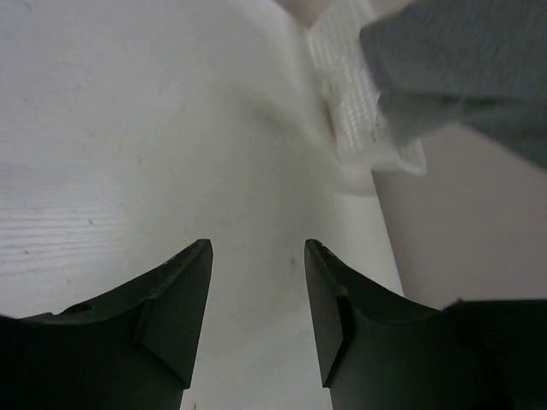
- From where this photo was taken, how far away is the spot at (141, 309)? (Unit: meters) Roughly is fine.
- 0.07m
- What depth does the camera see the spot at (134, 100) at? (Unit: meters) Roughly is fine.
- 0.29m
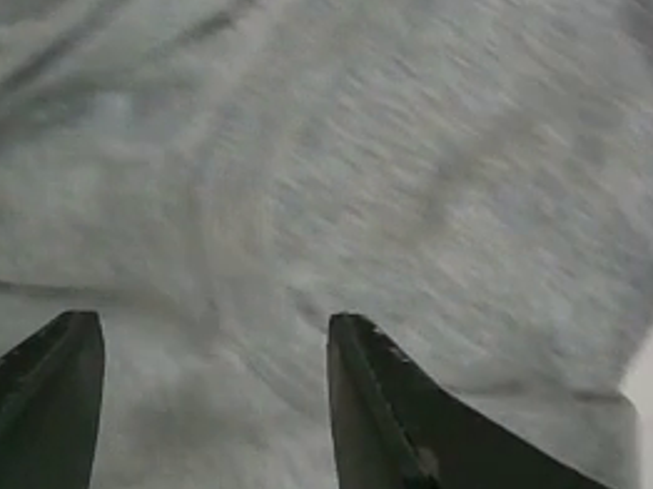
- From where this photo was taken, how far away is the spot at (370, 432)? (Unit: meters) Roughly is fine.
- 0.10m
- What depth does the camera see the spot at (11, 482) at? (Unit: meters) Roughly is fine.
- 0.09m
